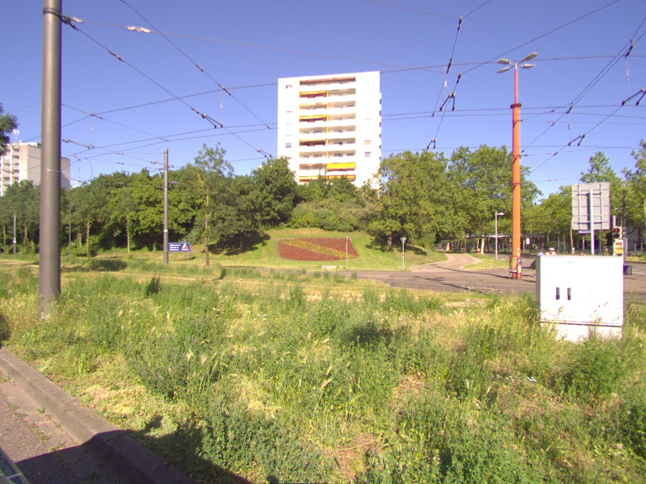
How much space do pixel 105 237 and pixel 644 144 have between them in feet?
260

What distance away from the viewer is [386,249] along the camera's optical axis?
48.6 metres

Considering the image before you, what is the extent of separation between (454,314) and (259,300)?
4.84 m

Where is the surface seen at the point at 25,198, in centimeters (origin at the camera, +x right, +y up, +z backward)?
(-3744, 535, -4861)

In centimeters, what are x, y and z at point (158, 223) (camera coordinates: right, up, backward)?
(-2090, 226, -5014)

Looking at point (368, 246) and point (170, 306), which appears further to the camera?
point (368, 246)

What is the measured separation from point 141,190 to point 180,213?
5967mm

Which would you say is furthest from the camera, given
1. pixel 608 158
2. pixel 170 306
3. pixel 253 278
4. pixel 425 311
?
pixel 608 158

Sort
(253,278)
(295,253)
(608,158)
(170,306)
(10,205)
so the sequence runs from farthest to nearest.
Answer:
(608,158)
(10,205)
(295,253)
(253,278)
(170,306)

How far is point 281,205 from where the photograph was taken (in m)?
53.6

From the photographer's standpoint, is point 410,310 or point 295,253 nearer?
point 410,310

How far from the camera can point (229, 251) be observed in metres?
48.1

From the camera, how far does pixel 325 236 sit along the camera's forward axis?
171ft

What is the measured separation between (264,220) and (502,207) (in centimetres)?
4023

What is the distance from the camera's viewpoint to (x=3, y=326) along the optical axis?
623 cm

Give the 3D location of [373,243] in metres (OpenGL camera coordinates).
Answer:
(6.27, -0.10, -50.97)

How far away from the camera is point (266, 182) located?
171 ft

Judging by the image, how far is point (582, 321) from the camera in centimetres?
666

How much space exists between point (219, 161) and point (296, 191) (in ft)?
110

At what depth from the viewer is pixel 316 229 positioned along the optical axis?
5460 cm

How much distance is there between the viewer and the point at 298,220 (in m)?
54.1

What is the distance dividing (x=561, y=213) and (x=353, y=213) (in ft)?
120

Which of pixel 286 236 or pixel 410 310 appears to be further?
pixel 286 236
